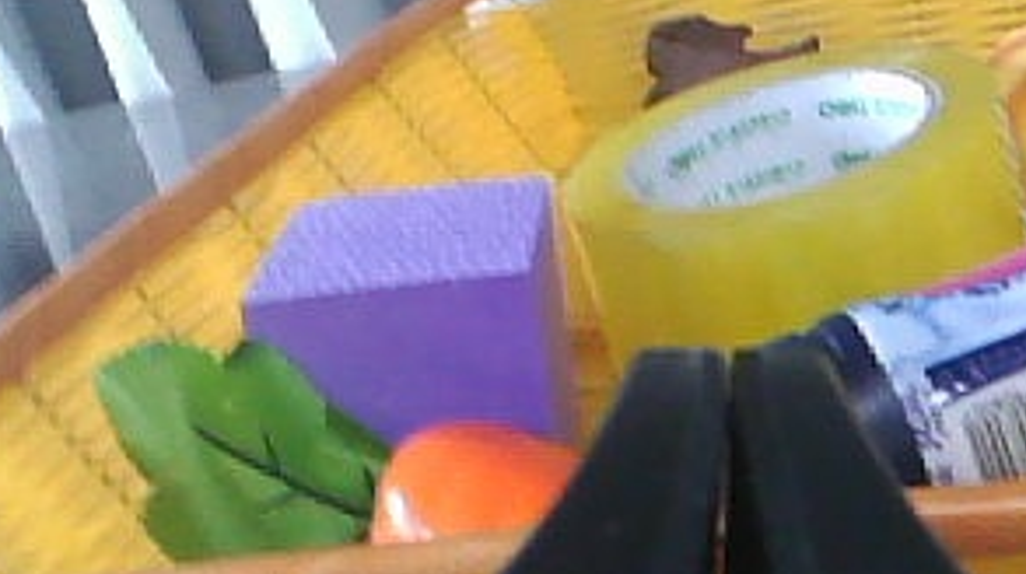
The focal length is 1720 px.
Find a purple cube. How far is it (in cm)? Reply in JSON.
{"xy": [411, 302], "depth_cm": 34.3}
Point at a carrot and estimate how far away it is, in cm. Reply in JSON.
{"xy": [460, 477], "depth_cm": 30.9}
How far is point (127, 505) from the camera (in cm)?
34.5
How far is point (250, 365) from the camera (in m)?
0.331
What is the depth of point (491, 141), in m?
0.562
